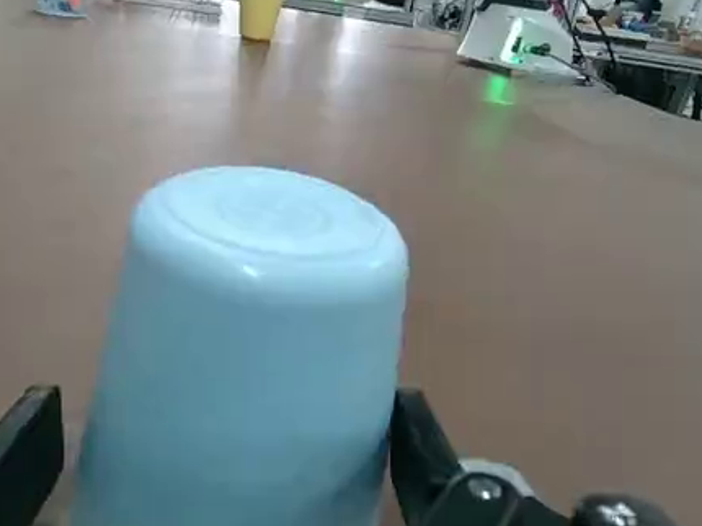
Tell me the gap between the fingertips and the blue IKEA cup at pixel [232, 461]. I need it in cm. Leave out the unit. Answer: 4.9
